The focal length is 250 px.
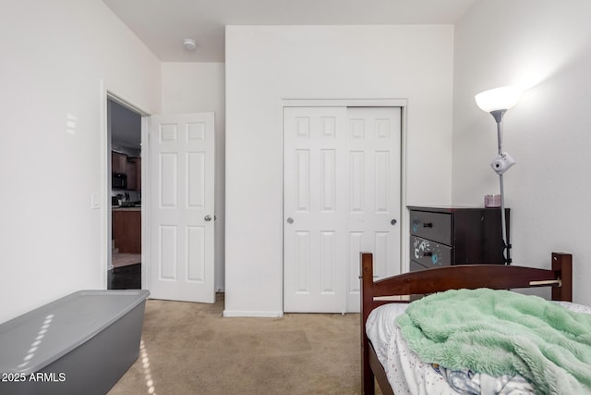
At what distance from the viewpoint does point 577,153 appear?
4.14 feet

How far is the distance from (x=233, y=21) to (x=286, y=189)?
5.27 feet

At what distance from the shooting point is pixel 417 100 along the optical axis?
2.38 meters

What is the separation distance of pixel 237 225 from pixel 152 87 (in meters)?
1.84

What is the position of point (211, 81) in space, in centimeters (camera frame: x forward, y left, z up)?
(299, 99, 136)

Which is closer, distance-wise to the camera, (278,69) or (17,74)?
(17,74)

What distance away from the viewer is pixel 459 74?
7.47ft

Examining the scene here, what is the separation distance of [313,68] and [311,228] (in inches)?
59.4

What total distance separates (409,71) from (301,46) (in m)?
1.04

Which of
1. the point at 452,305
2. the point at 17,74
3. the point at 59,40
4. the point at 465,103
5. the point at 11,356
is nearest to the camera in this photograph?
the point at 452,305

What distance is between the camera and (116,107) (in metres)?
3.87

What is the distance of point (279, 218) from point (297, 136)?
2.66 ft

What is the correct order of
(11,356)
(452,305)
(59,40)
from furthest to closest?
(59,40) → (11,356) → (452,305)

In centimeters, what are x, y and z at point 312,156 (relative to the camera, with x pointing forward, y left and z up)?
(244, -16, 39)

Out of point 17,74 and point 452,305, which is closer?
point 452,305

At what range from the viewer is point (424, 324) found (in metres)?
0.82

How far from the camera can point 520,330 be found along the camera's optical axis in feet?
2.39

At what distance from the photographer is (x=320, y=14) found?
2.20 m

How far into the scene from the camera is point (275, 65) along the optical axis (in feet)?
7.80

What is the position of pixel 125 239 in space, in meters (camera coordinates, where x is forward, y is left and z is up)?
(4.68, 3.16, -0.77)

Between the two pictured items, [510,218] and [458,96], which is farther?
[458,96]

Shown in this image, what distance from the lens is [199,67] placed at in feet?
9.79

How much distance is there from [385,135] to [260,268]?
1.77m
